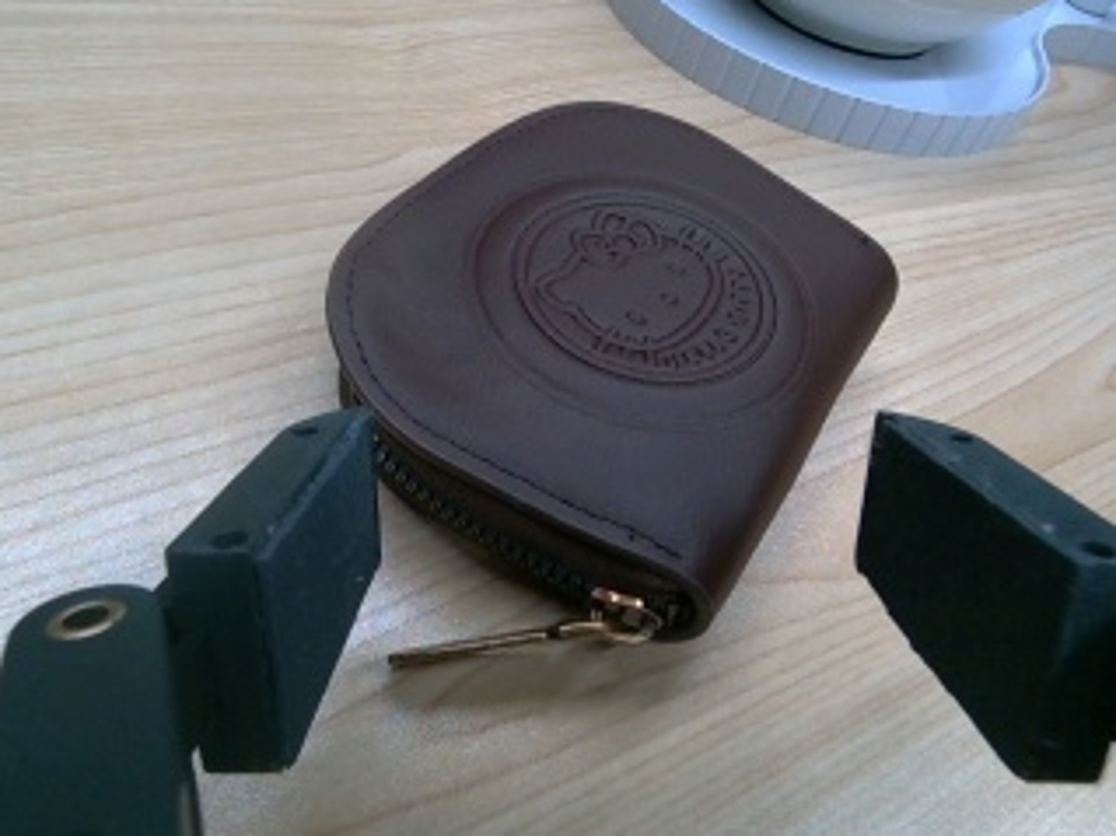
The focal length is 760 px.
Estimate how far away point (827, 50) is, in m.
0.250
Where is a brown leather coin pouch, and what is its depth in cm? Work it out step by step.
Pixel: (610, 306)
Opposite edges: (375, 214), (802, 461)
Span in the image = sqrt((802 - 375)^2 + (461 - 214)^2) = 493 px
Real span: about 8.6 cm
Distance = focal length * real span / span in the image = 760 * 8.6 / 493 = 13.3 cm
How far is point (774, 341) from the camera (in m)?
0.138
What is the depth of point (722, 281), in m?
0.144
